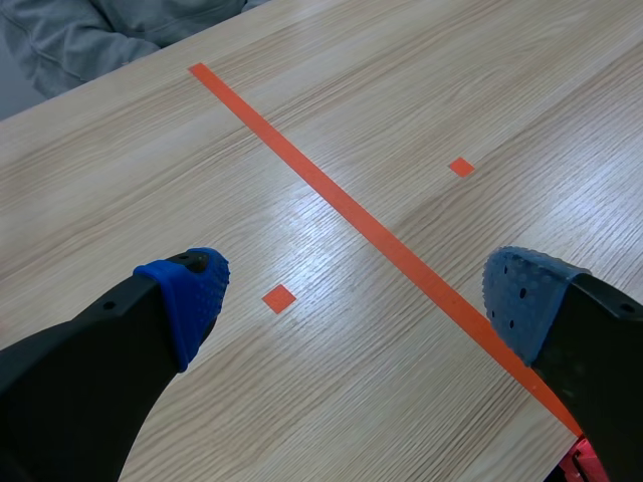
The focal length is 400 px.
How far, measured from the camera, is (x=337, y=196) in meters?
0.372

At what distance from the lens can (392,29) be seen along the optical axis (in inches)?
20.20

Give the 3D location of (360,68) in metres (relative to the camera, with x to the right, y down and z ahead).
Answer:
(0.042, -0.218, 0.473)

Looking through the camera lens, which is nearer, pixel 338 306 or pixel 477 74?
pixel 338 306

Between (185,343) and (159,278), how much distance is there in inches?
0.82

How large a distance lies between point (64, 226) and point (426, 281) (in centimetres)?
33.6

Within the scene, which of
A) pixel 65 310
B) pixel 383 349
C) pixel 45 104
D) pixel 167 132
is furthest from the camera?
pixel 45 104

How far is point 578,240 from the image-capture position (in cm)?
33.4

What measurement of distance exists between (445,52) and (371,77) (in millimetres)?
104

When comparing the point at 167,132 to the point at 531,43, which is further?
the point at 531,43

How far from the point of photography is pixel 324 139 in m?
0.413

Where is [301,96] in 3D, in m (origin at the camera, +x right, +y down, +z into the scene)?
(-0.026, -0.175, 0.451)

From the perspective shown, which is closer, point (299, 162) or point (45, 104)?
point (299, 162)

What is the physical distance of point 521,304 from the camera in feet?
0.336

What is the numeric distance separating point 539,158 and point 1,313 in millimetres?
505

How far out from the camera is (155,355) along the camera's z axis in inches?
3.62

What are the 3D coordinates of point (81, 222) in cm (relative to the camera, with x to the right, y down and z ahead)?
(-23.1, -2.6, 37.1)

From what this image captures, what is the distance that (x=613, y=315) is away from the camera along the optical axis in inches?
3.02

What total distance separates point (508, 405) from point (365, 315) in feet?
0.384

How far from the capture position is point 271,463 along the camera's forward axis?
0.258 m

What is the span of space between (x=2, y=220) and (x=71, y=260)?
0.322 feet

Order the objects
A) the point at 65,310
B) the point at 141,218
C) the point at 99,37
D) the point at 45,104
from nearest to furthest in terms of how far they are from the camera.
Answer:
1. the point at 65,310
2. the point at 141,218
3. the point at 45,104
4. the point at 99,37

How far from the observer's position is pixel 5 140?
0.436 metres
